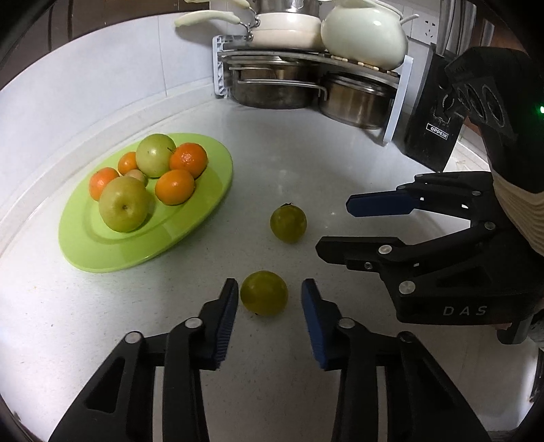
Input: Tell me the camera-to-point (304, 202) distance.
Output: 20 centimetres
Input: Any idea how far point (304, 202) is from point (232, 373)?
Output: 16 centimetres
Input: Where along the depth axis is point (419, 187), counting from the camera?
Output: 12 centimetres
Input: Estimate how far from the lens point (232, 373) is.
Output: 10 centimetres
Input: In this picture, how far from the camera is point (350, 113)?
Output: 33 centimetres
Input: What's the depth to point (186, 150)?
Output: 19 centimetres
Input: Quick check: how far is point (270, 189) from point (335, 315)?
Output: 15 centimetres
